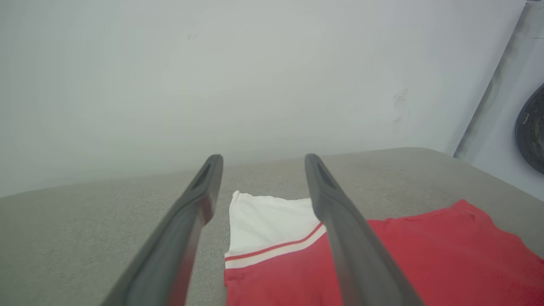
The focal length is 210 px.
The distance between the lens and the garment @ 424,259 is 259 mm.
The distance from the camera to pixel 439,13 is 668 mm.
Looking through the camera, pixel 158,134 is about 552 mm away.
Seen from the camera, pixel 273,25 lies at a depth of 528 mm.
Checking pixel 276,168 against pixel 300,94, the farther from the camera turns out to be pixel 300,94.
